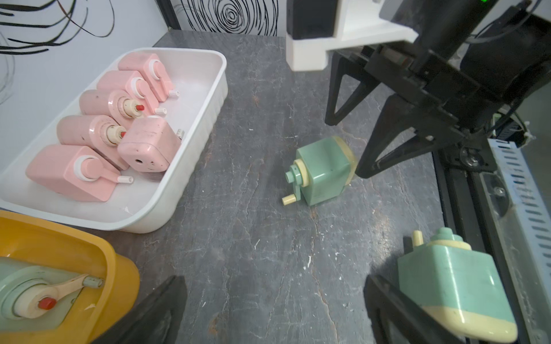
[request] Suppose a straight sweep across the picture passes the green sharpener at (320, 172) and then the pink pencil sharpener at (71, 170). Does it end on the right or left side?
[reply] left
[request] From the camera's view, which way should the pink pencil sharpener at (71, 170) not be slid if it is meant to get closer to the green sharpener at (320, 172) sideways: right or left?
[reply] left
